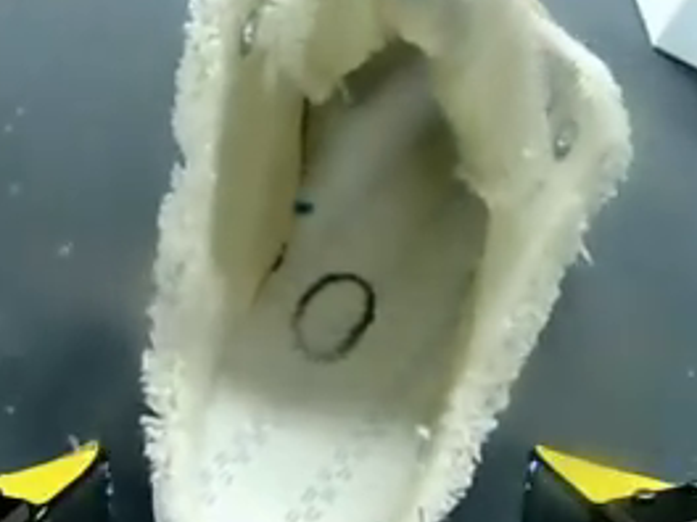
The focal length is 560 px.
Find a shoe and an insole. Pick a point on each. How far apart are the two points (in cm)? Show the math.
Shoe: at (402, 141), depth: about 20.6 cm
Insole: at (326, 404), depth: about 15.5 cm
Gap in the image plane: about 9.1 cm
Depth gap = 20.6 - 15.5 = 5.1 cm
Distance = sqrt(gap in the image plane^2 + depth gap^2) = sqrt(9.1^2 + 5.1^2) = 10.4 cm
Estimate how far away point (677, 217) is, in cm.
22.6
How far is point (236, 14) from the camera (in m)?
0.105
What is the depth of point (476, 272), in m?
0.184
